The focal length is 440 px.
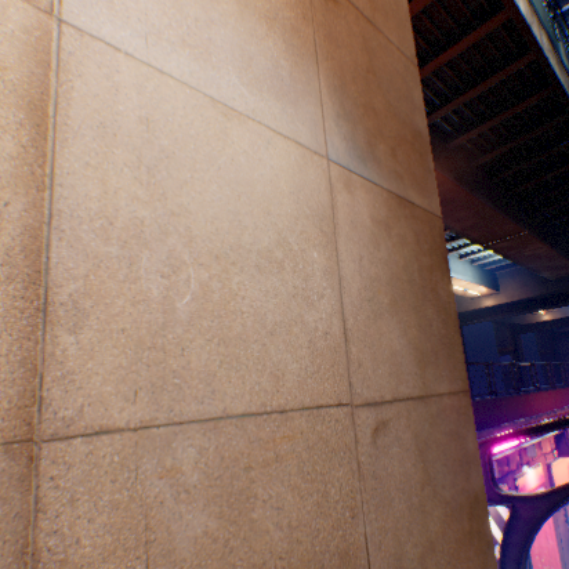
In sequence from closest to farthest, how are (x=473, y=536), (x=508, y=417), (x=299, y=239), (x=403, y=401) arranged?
(x=299, y=239)
(x=403, y=401)
(x=473, y=536)
(x=508, y=417)

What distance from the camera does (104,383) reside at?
5.04ft

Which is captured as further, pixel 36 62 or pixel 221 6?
pixel 221 6

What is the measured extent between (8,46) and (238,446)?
1634 mm

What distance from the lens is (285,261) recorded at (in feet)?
7.46

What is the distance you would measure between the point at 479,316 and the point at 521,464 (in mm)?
19118

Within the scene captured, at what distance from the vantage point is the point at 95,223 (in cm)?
166

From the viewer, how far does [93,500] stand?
142 centimetres

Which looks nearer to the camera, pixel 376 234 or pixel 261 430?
pixel 261 430

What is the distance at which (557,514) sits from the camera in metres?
15.3

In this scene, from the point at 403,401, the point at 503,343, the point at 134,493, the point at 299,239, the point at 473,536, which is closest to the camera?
the point at 134,493

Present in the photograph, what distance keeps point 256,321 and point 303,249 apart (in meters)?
0.55

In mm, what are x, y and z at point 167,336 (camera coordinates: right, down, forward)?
(-432, 202, 1734)

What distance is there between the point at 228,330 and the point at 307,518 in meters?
0.93

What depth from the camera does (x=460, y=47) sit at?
10147 millimetres

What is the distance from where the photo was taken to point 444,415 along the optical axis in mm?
3001

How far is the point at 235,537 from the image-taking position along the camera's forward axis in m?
1.70

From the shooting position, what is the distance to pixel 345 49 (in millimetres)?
3259

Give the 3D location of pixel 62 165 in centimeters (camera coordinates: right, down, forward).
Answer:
(-75, -40, 164)

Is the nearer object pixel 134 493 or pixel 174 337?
pixel 134 493

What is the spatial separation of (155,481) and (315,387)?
893 mm

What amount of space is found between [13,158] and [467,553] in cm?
330

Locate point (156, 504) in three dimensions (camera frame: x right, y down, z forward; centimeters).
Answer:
(-43, 76, 154)
